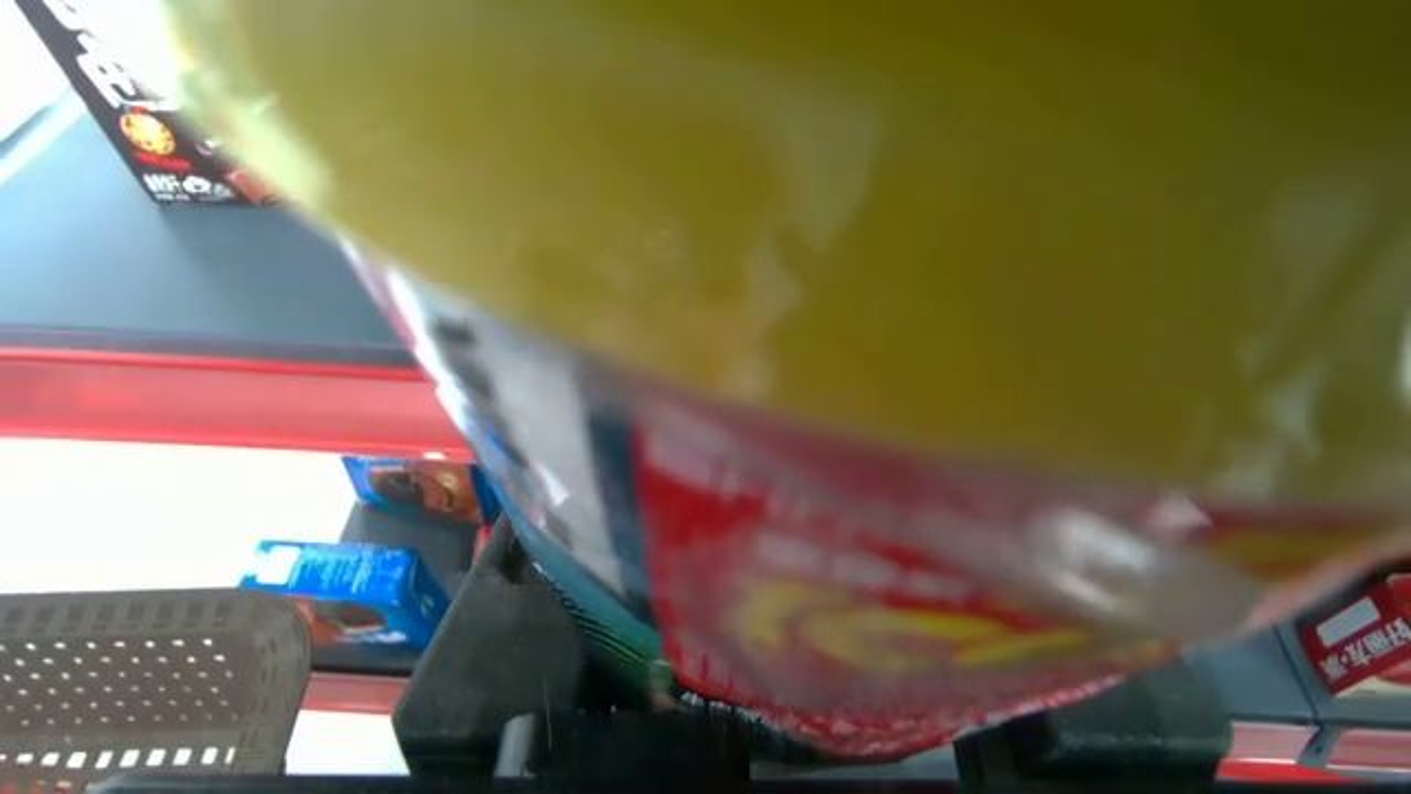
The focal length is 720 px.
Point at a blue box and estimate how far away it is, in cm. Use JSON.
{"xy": [364, 592], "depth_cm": 51.3}
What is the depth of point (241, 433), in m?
0.28
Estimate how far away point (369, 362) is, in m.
0.28
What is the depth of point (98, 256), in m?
0.31
